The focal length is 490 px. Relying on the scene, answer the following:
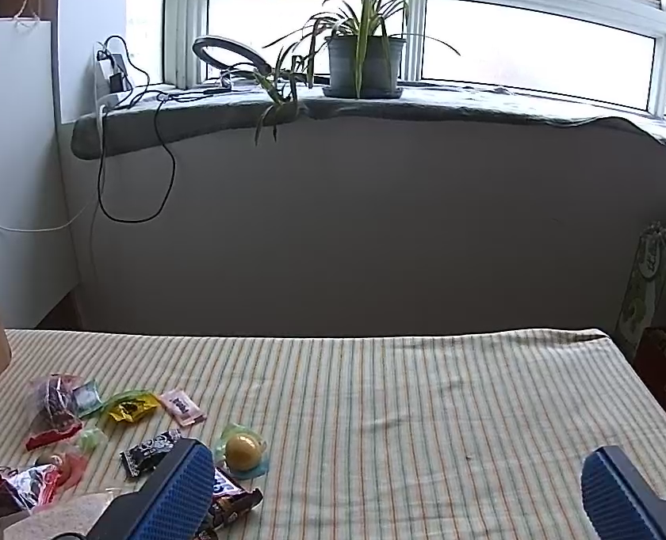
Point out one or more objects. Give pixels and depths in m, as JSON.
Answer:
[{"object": "yellow round sweet", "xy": [244, 449], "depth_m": 0.315}, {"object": "potted plant", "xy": [363, 51], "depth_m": 0.741}]

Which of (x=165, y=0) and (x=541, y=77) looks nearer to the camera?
(x=165, y=0)

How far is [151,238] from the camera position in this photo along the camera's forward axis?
845 millimetres

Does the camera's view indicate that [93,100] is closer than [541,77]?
Yes

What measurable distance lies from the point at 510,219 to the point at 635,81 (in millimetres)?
1081

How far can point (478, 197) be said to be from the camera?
795 millimetres

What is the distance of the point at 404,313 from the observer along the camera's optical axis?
0.882 m

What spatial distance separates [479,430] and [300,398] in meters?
0.145

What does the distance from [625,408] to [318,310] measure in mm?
604

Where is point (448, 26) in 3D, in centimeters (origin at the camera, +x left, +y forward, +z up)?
(-33.7, 136.9, 77.4)

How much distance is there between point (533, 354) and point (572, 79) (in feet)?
4.411

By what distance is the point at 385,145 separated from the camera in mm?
769

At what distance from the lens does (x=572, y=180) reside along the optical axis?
770mm

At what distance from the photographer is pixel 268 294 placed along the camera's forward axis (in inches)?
34.45

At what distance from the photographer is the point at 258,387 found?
1.312ft

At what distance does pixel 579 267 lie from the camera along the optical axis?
2.751 ft

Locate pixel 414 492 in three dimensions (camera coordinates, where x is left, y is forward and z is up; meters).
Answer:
(-0.051, 0.292, -0.145)

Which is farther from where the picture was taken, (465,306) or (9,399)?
(465,306)
